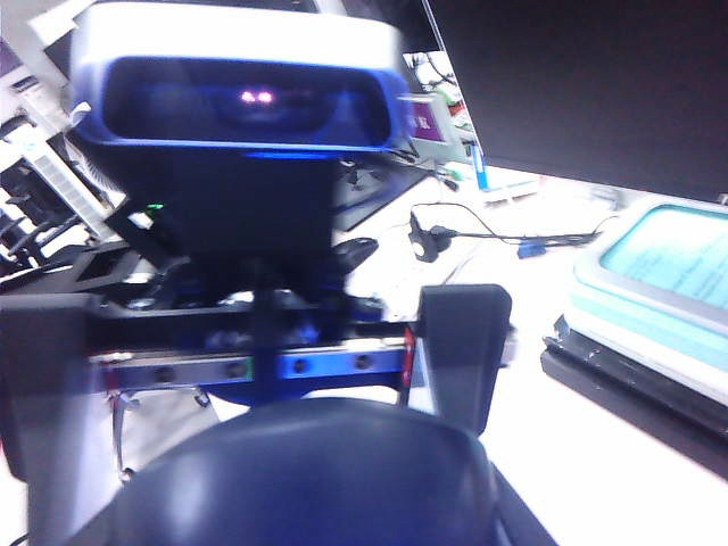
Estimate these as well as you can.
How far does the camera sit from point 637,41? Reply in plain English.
Somewhere near 342 mm.
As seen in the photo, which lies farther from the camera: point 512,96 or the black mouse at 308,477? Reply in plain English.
It would be point 512,96.
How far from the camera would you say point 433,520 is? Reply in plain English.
Depth: 62 mm.
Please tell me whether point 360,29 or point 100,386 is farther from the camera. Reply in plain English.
I think point 100,386.
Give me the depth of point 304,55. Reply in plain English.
It's 106 mm away.
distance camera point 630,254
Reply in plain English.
The depth is 501 mm.
